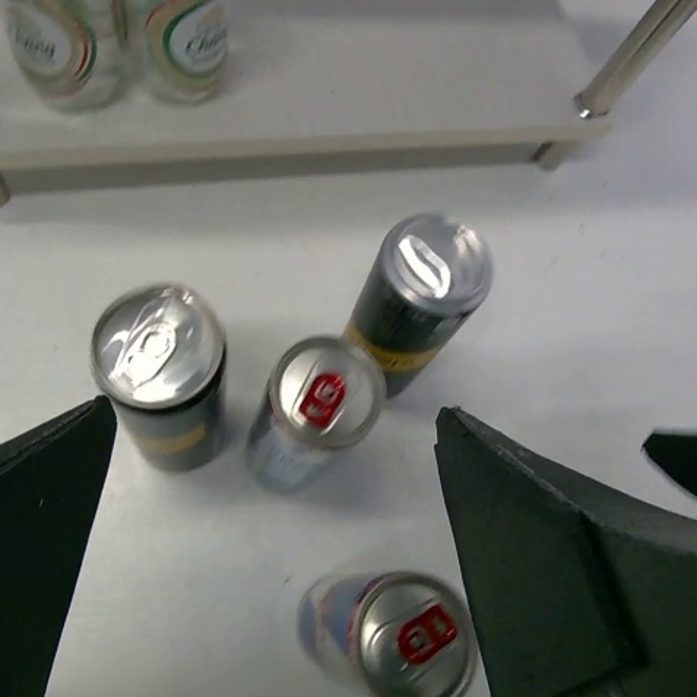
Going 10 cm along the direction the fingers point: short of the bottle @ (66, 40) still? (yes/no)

yes

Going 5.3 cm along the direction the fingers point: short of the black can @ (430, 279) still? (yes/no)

yes

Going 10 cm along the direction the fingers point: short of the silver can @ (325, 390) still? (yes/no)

no

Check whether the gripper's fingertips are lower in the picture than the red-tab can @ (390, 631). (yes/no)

no

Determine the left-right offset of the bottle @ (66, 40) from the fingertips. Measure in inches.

left: 4.9

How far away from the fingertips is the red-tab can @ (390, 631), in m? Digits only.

0.121

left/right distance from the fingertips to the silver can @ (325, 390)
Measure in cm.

right: 1.8

